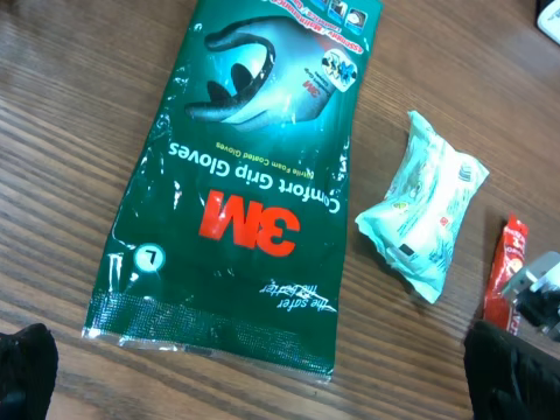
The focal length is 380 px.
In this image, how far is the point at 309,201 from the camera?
23.7cm

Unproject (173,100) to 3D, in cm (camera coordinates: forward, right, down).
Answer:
(22.2, -6.3, -6.4)

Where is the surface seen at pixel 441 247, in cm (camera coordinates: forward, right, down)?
(24.7, 10.4, 2.5)

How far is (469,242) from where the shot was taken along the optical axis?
316 millimetres

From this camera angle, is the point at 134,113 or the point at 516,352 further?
the point at 134,113

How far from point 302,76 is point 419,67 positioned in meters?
0.141

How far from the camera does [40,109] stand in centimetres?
20.6

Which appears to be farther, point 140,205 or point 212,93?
point 212,93

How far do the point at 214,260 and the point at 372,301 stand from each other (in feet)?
0.391

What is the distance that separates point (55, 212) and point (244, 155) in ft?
0.356

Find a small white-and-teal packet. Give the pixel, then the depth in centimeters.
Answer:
[426,204], 25.0 centimeters

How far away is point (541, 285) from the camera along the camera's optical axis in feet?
0.703

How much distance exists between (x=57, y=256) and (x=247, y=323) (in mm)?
108

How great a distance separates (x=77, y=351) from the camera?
0.608 ft

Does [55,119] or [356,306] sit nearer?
[55,119]

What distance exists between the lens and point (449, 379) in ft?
0.903

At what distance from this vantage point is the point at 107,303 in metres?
0.190

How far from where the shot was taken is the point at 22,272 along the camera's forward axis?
0.185m
